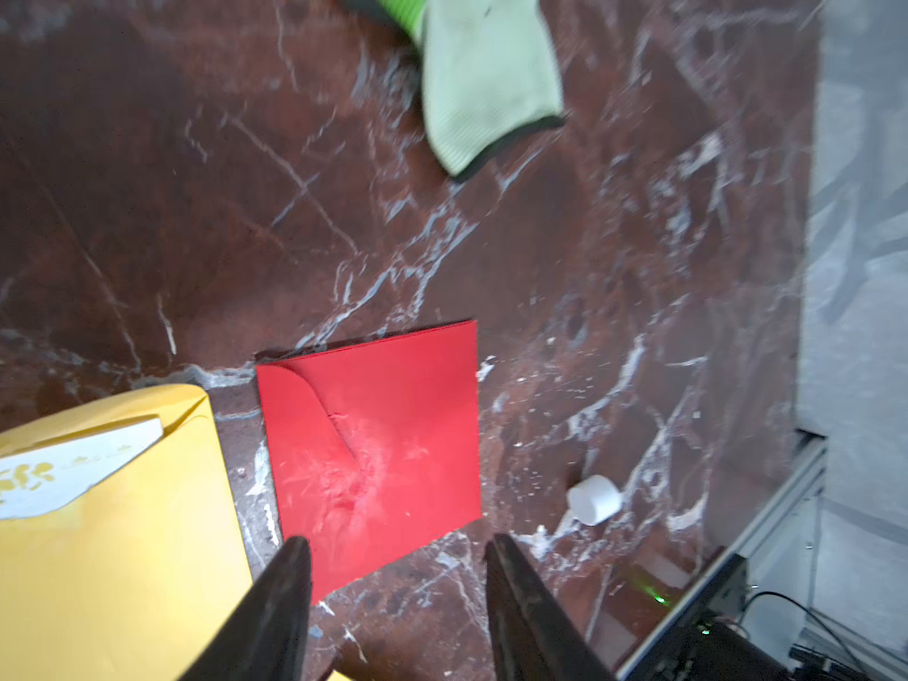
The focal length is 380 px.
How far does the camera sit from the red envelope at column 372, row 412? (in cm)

17.8

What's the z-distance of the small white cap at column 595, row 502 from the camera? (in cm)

24.2

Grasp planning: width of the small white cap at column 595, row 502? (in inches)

1.2

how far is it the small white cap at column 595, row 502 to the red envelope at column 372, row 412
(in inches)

6.5

